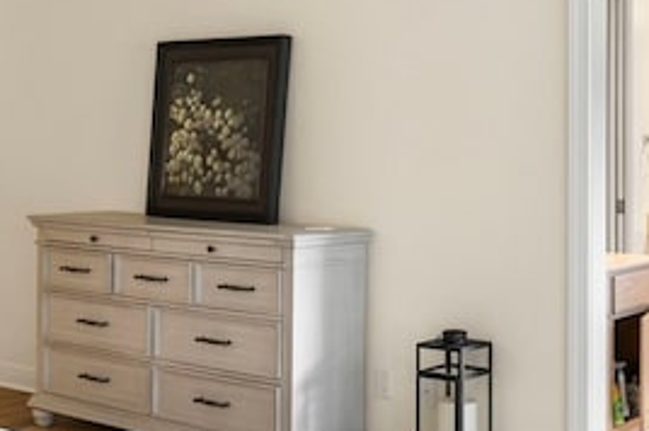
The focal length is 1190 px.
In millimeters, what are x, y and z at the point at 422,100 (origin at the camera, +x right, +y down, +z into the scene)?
(388, -454, 4673)

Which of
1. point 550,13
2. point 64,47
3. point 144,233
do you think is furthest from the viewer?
point 64,47

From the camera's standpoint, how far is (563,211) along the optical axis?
427 centimetres

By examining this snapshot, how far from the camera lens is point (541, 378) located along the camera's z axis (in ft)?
14.3

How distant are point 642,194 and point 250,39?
99.5 inches

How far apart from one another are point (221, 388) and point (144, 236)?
0.74 meters

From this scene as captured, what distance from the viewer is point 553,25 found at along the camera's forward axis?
14.0 ft

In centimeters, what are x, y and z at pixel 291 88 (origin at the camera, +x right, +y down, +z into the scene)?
(-14, -55, 512)

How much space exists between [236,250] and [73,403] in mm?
1260

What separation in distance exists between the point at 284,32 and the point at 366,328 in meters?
1.32

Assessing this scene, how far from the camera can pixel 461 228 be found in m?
4.58

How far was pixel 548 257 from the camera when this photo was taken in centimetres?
433

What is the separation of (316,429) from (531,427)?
83 cm

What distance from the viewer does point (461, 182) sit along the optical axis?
4.57 m

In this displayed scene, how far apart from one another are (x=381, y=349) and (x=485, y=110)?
1.08 metres

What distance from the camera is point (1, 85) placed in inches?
254

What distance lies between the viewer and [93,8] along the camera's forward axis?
19.6 ft

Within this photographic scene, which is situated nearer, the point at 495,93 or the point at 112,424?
the point at 495,93

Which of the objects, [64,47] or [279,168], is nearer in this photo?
[279,168]

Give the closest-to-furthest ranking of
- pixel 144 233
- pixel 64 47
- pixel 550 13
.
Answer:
pixel 550 13
pixel 144 233
pixel 64 47

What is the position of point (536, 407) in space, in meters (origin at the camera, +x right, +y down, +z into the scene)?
(0.78, 0.71, 4.38)

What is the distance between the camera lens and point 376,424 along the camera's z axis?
191 inches

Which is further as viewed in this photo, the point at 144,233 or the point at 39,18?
the point at 39,18
